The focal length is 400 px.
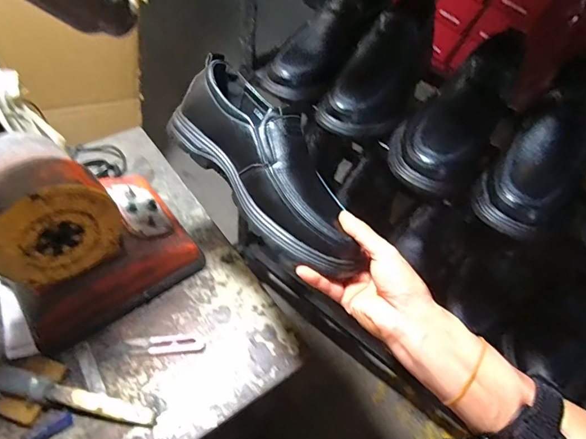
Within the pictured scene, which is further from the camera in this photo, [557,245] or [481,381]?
[557,245]

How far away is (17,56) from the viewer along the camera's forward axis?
0.65 metres

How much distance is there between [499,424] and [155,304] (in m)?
0.43

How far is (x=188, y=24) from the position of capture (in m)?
2.14

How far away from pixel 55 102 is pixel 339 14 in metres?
0.54

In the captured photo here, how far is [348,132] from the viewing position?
0.48 metres

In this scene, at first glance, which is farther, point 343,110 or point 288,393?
point 288,393

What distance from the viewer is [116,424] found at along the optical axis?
0.45 meters

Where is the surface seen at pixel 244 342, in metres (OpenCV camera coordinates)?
(-0.066, 0.165, 0.530)

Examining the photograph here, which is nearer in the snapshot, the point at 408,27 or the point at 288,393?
the point at 408,27

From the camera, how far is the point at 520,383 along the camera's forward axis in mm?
313

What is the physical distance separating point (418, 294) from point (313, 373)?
631mm

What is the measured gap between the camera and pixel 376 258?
0.35m

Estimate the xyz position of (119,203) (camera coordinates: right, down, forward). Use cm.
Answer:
(-24.6, -2.2, 55.1)

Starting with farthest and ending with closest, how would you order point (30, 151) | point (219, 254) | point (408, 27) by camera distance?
1. point (219, 254)
2. point (408, 27)
3. point (30, 151)

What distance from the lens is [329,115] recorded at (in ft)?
1.57

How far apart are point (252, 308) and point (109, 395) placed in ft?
0.68

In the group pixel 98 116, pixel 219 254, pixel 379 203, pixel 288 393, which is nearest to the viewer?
pixel 219 254

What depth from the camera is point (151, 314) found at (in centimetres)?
54.1

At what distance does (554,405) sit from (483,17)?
1.44 metres

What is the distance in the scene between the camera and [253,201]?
1.286 ft

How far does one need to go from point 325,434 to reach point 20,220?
0.78m

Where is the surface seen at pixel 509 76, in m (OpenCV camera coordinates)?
(0.237, -0.157, 0.453)
